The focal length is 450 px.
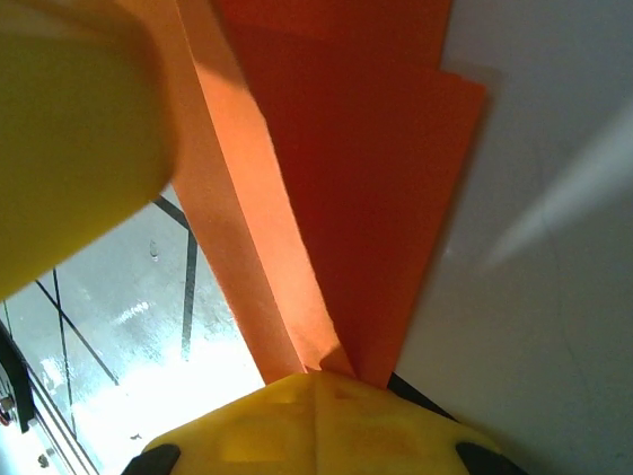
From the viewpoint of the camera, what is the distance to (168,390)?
0.491 ft

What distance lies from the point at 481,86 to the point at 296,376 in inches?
2.37

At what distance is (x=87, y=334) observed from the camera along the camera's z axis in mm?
192

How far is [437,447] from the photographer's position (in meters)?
0.063

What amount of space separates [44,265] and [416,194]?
48mm

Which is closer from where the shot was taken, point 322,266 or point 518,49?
point 518,49

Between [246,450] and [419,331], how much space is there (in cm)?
3.3

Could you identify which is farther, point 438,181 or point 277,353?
point 277,353

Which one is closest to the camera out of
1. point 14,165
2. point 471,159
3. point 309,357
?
point 14,165

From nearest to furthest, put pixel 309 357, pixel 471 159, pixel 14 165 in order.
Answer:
pixel 14 165 → pixel 471 159 → pixel 309 357

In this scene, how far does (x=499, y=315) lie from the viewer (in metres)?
0.064

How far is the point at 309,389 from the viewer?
0.081 metres

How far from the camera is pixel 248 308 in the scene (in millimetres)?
100

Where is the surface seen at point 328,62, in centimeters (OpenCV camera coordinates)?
(0.2, -2.6, 6.5)

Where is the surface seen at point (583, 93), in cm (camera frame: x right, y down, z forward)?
(3.0, -1.6, 5.0)

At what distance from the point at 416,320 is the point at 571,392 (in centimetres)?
2.3

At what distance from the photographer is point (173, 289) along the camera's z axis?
0.127 metres

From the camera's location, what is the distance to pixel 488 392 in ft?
0.225

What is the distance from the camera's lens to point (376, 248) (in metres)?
0.073

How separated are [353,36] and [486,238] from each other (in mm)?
34

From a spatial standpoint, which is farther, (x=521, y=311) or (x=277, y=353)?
(x=277, y=353)

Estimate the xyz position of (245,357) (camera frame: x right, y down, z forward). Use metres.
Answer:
(-0.018, 0.030, 0.112)

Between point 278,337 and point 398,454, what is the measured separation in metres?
0.040
